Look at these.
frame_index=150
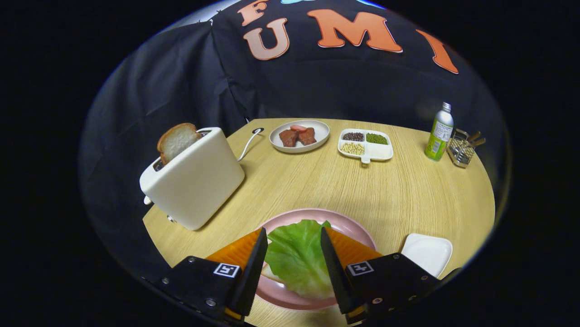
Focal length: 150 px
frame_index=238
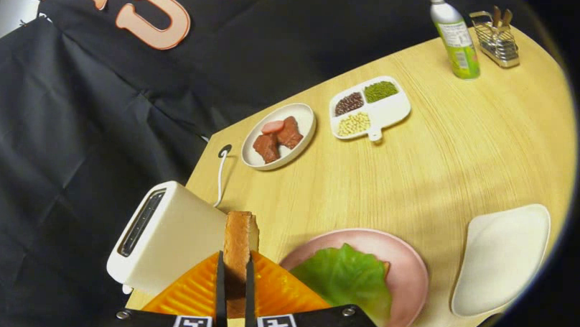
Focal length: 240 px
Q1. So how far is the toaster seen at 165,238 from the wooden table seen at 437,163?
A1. About 40.3 cm.

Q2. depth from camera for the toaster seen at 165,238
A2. About 28.8 cm.

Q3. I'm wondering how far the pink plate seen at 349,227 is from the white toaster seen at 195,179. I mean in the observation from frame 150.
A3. About 28.6 cm.

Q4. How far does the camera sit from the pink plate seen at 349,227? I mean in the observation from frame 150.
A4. About 20.5 cm.

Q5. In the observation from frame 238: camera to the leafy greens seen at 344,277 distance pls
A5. About 23.8 cm.

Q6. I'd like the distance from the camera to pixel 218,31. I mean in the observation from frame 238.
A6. About 62.5 cm.

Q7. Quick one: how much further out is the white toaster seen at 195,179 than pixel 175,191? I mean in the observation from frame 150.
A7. About 3.7 cm.

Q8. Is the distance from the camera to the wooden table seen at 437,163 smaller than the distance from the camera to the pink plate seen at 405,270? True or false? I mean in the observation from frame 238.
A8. False.

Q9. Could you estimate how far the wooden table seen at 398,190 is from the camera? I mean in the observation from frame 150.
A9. About 25.6 cm.

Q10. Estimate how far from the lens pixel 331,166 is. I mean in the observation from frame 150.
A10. About 35.7 cm.

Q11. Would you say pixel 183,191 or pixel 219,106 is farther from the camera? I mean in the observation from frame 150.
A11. Pixel 219,106.

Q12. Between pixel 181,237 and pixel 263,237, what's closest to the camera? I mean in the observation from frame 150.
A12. Pixel 263,237.

